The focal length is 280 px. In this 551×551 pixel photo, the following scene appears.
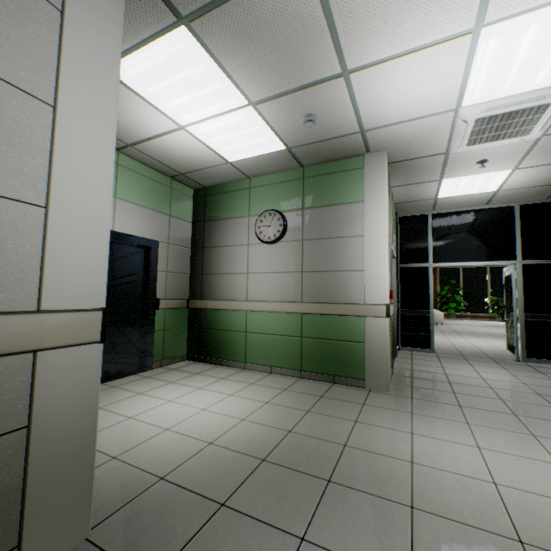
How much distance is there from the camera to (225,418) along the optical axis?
2.75 m

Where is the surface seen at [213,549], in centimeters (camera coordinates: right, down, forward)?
(-30, 133, 134)

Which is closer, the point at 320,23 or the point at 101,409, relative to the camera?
the point at 320,23

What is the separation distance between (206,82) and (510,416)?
465 centimetres

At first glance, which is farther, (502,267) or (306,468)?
(502,267)

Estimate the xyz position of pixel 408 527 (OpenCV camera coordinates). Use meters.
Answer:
(0.72, 1.36, 1.49)

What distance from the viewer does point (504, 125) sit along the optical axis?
3.16 metres

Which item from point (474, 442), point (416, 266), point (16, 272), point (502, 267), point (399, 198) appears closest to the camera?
point (16, 272)

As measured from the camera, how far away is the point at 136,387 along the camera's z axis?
3600 millimetres

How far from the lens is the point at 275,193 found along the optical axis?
460 cm

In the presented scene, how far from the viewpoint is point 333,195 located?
4.16 m

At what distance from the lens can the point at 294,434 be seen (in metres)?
2.47

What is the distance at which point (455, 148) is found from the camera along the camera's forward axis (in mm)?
3678

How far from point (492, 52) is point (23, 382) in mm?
3875

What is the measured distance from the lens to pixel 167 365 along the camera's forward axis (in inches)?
187

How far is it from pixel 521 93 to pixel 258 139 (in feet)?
9.23

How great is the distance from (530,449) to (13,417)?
11.5 ft

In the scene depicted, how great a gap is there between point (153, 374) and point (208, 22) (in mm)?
4235

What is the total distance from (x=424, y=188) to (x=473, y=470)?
15.0 feet

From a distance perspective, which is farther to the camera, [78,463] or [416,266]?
[416,266]

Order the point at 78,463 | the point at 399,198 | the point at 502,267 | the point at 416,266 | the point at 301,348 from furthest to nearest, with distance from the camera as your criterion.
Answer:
1. the point at 502,267
2. the point at 416,266
3. the point at 399,198
4. the point at 301,348
5. the point at 78,463

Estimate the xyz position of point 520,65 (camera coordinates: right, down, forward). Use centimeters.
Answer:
(215, -184, 242)

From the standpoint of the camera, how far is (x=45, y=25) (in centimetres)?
128
